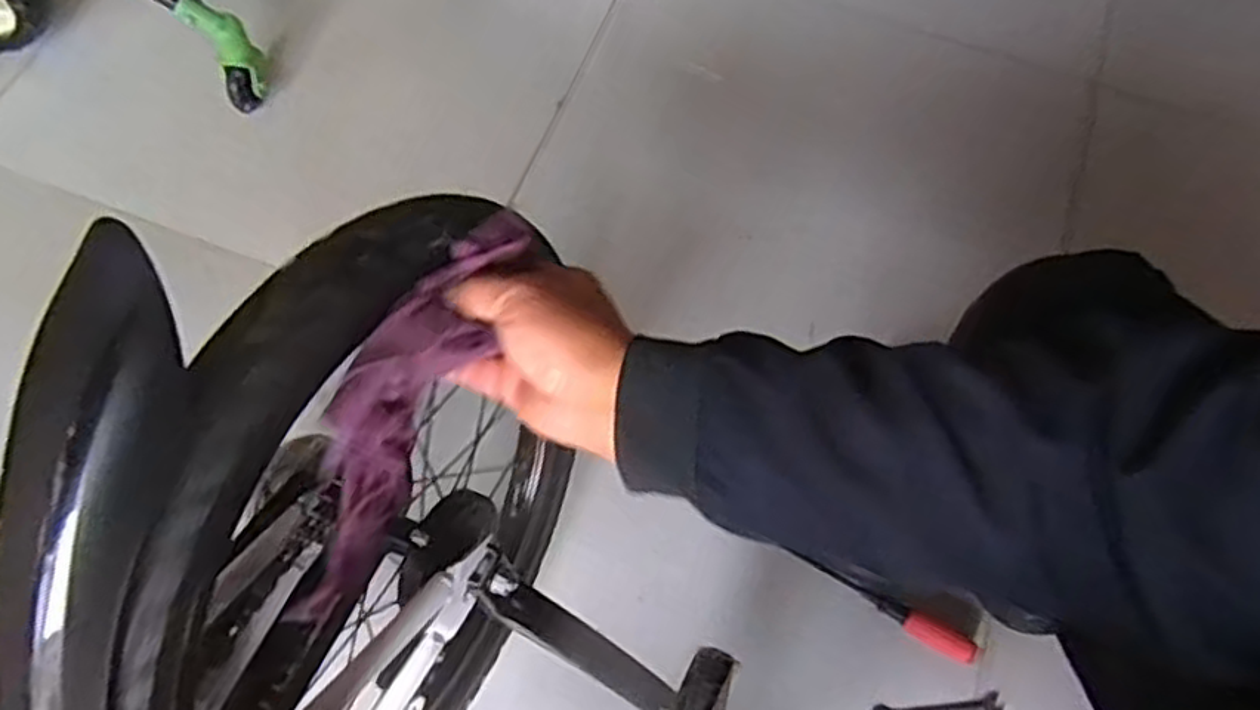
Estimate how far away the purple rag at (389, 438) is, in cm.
48.9
